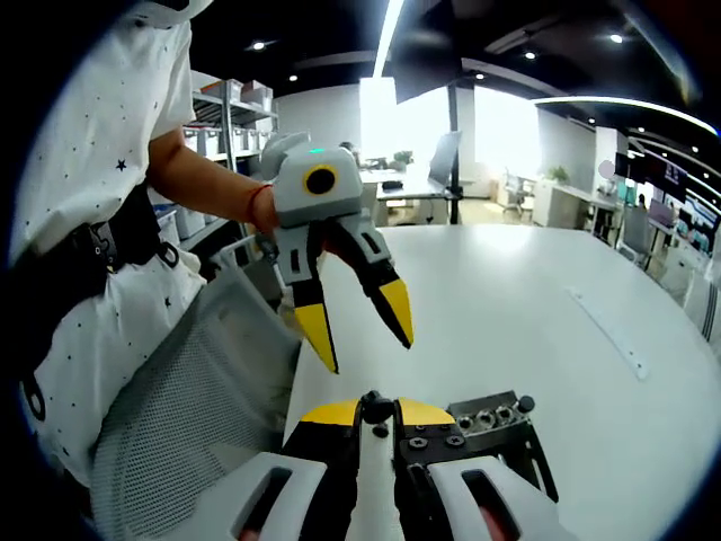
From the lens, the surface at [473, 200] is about 437 centimeters away.
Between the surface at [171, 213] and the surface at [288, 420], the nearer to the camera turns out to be the surface at [288, 420].
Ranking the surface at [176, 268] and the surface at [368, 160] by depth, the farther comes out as the surface at [368, 160].
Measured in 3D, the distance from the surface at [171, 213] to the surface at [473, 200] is 489 centimeters.
